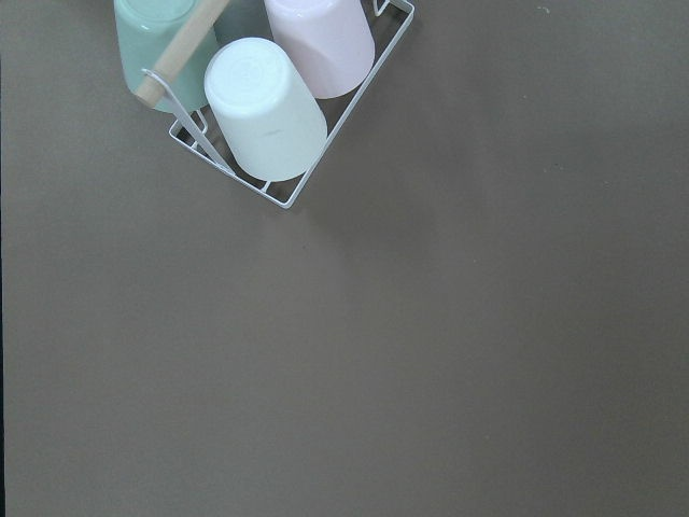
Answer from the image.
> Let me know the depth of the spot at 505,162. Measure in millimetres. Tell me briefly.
It's 465 mm away.
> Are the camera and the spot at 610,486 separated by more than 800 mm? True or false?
false
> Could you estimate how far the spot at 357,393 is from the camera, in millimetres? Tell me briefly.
The camera is 440 mm from the spot at 357,393.
